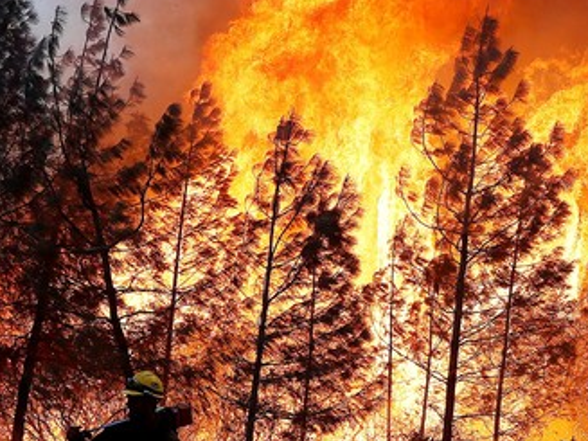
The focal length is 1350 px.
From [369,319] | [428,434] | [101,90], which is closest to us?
[101,90]

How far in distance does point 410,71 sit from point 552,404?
50.8 feet

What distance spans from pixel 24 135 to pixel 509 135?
1211 cm

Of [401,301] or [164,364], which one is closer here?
[164,364]

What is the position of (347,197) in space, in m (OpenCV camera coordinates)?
(1.21, -0.53, 30.33)

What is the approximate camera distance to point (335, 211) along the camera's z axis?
29473 millimetres

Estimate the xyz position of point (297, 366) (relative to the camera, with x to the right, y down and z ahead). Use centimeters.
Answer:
(8, 333, 3087)

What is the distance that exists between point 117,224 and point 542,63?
32.2 m

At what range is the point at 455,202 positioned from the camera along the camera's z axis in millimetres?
33301

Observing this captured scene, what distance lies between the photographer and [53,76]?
28661 millimetres

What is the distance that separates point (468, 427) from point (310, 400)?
15349 millimetres

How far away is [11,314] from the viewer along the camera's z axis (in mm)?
30035

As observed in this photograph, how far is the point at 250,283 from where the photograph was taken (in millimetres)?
31803

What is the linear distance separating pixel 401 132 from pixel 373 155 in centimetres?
138

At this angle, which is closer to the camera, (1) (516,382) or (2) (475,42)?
(2) (475,42)

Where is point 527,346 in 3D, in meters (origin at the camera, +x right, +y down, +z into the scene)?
(6.44, 3.47, 37.42)

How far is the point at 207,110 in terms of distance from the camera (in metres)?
30.8

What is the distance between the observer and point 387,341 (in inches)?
1808

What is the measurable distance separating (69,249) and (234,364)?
450cm

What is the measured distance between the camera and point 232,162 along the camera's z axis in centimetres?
3379

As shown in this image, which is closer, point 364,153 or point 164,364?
point 164,364

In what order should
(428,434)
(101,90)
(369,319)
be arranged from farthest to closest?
(428,434) → (369,319) → (101,90)

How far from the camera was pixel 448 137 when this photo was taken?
111 feet
